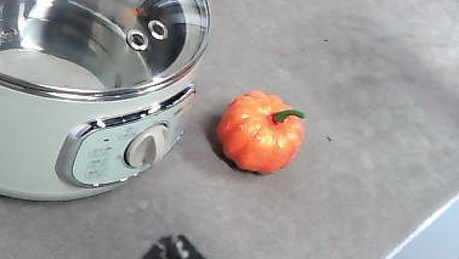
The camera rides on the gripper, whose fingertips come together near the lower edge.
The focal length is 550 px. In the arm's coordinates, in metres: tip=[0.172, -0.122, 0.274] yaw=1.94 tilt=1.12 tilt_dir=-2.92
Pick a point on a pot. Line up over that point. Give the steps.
Pot: at (44, 27)
Where the gripper would land: below the image
Offset right in the image ≈ -0.061 m
Offset up in the image ≈ 0.361 m
Image right, in the arm's axes = (cos(yaw), sin(yaw)) = (cos(1.94), sin(1.94)) = (-0.361, 0.933)
Image up, in the arm's axes = (-sin(yaw), cos(yaw)) = (-0.933, -0.361)
Move = offset right · image right + offset up · image up = -0.061 · (-0.361, 0.933) + 0.361 · (-0.933, -0.361) = (-0.315, -0.187) m
Goal = tip + move = (0.172, -0.122) + (-0.315, -0.187) = (-0.143, -0.309) m
Length of the move = √((-0.315)² + (-0.187)²) = 0.366 m
Lined up before the move (within 0.02 m)? 0.366 ≥ 0.02, so no
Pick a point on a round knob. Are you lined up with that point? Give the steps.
Round knob: at (146, 148)
Where the gripper would land: below the image
Offset right in the image ≈ 0.032 m
Offset up in the image ≈ 0.194 m
Image right, in the arm's axes = (cos(yaw), sin(yaw)) = (cos(1.94), sin(1.94)) = (-0.361, 0.933)
Image up, in the arm's axes = (-sin(yaw), cos(yaw)) = (-0.933, -0.361)
Move = offset right · image right + offset up · image up = 0.032 · (-0.361, 0.933) + 0.194 · (-0.933, -0.361) = (-0.193, -0.040) m
Goal = tip + move = (0.172, -0.122) + (-0.193, -0.040) = (-0.021, -0.162) m
Length of the move = √((-0.193)² + (-0.040)²) = 0.197 m
Lined up (within 0.02 m)? 0.197 ≥ 0.02, so no
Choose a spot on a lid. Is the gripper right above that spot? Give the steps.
Lid: at (100, 20)
Where the gripper would land: below the image
Offset right in the image ≈ -0.012 m
Offset up in the image ≈ 0.357 m
Image right, in the arm's axes = (cos(yaw), sin(yaw)) = (cos(1.94), sin(1.94)) = (-0.361, 0.933)
Image up, in the arm's axes = (-sin(yaw), cos(yaw)) = (-0.933, -0.361)
Move = offset right · image right + offset up · image up = -0.012 · (-0.361, 0.933) + 0.357 · (-0.933, -0.361) = (-0.329, -0.140) m
Goal = tip + move = (0.172, -0.122) + (-0.329, -0.140) = (-0.157, -0.262) m
Length of the move = √((-0.329)² + (-0.140)²) = 0.358 m
Lined up (within 0.02 m)? 0.358 ≥ 0.02, so no
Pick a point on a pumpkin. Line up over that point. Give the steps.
Pumpkin: at (259, 129)
Where the gripper would land: below the image
Offset right in the image ≈ 0.147 m
Offset up in the image ≈ 0.281 m
Image right, in the arm's axes = (cos(yaw), sin(yaw)) = (cos(1.94), sin(1.94)) = (-0.361, 0.933)
Image up, in the arm's axes = (-sin(yaw), cos(yaw)) = (-0.933, -0.361)
Move = offset right · image right + offset up · image up = 0.147 · (-0.361, 0.933) + 0.281 · (-0.933, -0.361) = (-0.315, 0.036) m
Goal = tip + move = (0.172, -0.122) + (-0.315, 0.036) = (-0.143, -0.086) m
Length of the move = √((-0.315)² + 0.036²) = 0.317 m
Lined up before the move (within 0.02 m)? 0.317 ≥ 0.02, so no
